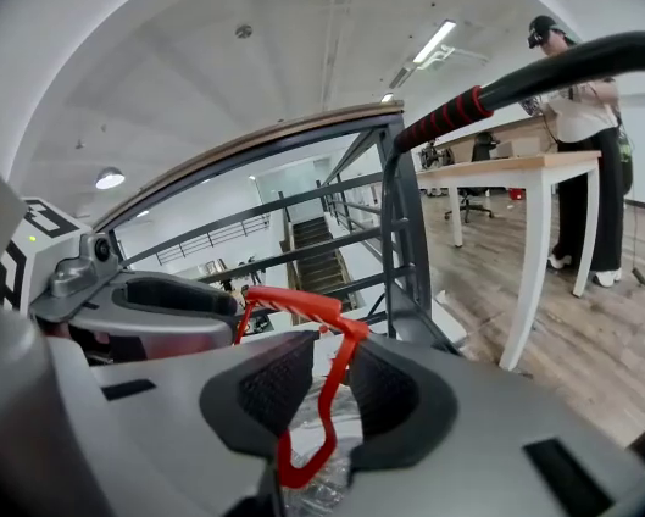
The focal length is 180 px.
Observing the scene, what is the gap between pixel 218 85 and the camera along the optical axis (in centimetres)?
262.3

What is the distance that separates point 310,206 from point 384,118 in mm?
6754

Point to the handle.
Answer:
(326, 399)

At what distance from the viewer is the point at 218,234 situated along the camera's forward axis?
22.201ft

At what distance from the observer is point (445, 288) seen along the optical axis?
1.11m

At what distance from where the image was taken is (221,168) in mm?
517

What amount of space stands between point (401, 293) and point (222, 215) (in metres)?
7.46

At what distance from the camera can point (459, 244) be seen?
1.51 meters

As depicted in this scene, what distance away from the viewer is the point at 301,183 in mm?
6989

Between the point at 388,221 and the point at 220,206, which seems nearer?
the point at 388,221

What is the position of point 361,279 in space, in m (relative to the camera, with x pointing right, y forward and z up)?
(0.147, 0.683, -0.082)

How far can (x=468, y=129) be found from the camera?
121.50 inches

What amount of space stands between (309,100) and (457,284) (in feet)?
19.65

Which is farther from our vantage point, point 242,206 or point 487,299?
point 242,206

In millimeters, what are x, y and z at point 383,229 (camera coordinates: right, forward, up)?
(143, 413, 66)

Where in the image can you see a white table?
[518,179]

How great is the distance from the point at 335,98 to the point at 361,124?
18.466ft

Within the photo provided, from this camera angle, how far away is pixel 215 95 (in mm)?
2882

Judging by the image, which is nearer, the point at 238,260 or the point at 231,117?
the point at 231,117
